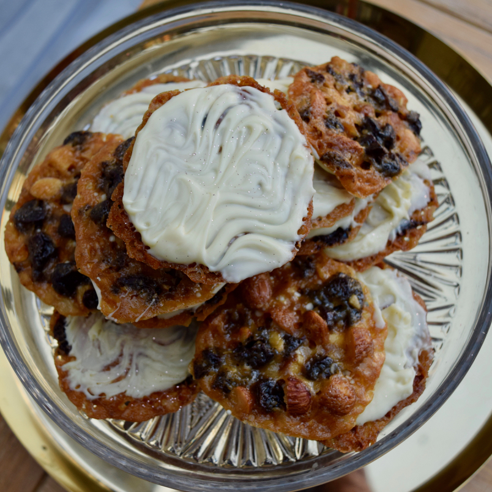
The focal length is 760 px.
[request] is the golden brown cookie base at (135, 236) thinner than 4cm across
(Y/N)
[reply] N
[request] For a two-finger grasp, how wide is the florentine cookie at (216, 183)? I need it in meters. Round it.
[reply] 0.07m
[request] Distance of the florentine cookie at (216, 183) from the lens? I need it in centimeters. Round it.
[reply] 25cm
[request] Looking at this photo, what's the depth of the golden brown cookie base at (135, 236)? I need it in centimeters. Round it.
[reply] 25cm
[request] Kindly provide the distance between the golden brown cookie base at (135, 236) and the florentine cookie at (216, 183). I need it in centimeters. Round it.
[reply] 3cm
